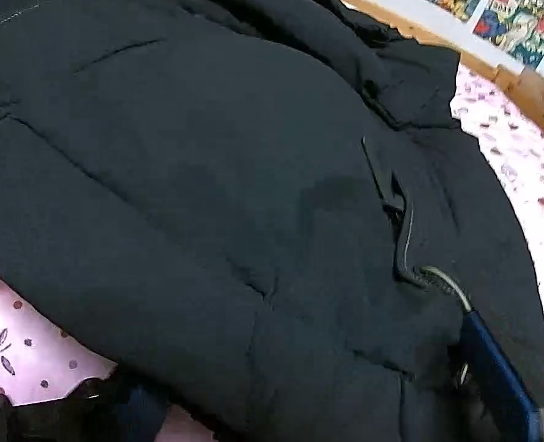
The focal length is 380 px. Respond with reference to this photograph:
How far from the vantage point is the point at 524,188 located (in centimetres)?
28.3

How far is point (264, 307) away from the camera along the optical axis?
0.364 feet

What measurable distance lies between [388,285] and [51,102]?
0.146 m

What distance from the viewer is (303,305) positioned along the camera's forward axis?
11.7 centimetres

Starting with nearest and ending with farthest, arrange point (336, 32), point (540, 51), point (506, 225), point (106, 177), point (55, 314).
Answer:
point (55, 314) < point (106, 177) < point (506, 225) < point (336, 32) < point (540, 51)

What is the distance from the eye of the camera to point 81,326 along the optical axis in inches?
3.49

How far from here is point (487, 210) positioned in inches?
8.11

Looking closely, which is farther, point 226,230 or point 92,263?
point 226,230

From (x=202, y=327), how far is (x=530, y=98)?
105.7 centimetres

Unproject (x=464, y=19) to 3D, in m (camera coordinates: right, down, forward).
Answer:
(0.581, -0.634, 0.952)

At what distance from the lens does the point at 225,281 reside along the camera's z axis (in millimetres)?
111

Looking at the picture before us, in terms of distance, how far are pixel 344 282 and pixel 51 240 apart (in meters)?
0.095

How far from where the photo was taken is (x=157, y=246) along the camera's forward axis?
10.8 cm

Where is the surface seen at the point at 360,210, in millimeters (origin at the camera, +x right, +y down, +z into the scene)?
(36, -4, 153)

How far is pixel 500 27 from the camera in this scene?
0.921 meters

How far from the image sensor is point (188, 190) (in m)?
0.124

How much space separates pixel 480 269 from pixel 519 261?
3.7 centimetres

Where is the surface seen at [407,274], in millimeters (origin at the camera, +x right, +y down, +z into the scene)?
(52, 21, 140)

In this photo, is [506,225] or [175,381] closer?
[175,381]

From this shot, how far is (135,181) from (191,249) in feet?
0.098

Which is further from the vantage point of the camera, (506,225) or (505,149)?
(505,149)

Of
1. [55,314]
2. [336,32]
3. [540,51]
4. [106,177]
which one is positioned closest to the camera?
[55,314]

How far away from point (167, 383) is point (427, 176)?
18.9cm
